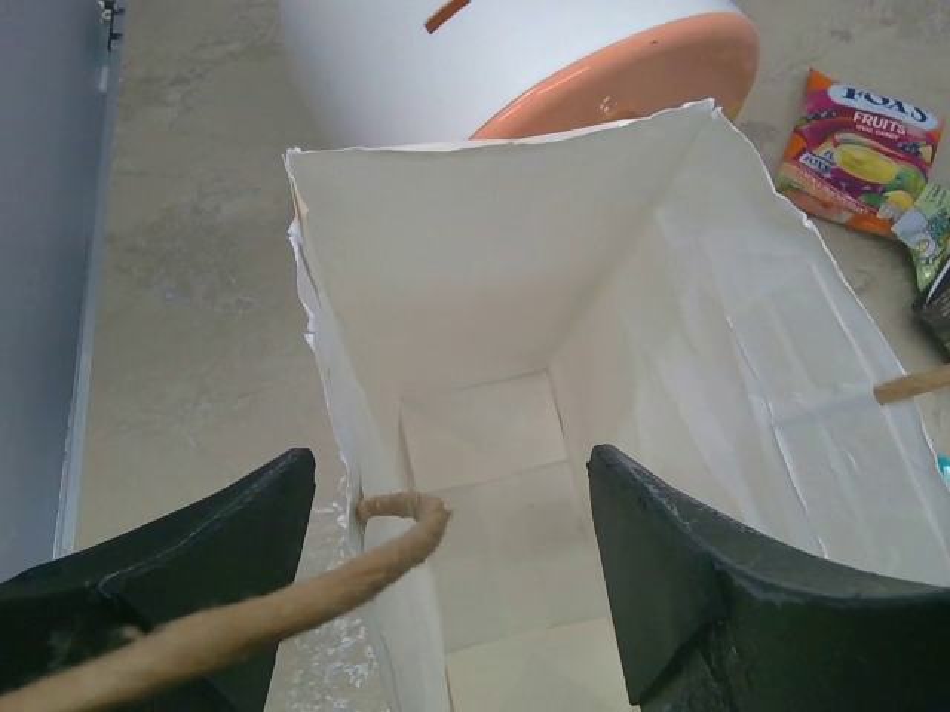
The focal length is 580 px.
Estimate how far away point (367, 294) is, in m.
0.262
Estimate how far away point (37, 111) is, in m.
0.450
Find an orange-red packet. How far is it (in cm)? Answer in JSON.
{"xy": [863, 147], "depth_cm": 50.2}
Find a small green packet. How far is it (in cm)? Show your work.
Pixel: (922, 229)
Opposite edges: (921, 193), (921, 289)
Span in the image = 289 - 193 = 96 px
Real span ≈ 8.5 cm
Depth = focal length · real span / span in the image = 580 · 8.5 / 96 = 51.4 cm
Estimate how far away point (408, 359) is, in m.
0.356
